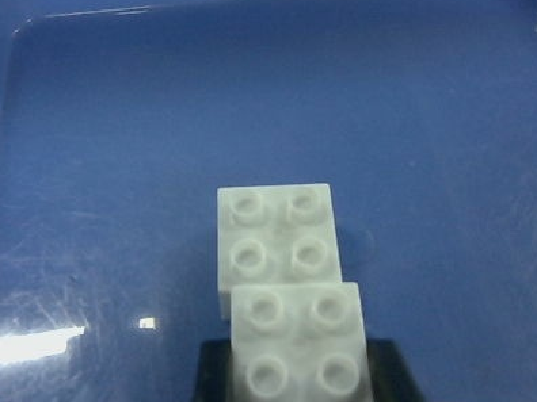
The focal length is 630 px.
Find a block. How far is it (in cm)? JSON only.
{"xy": [299, 345], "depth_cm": 14.7}
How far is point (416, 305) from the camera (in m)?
0.178
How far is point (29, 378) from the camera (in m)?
0.166
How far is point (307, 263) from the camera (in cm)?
16.3
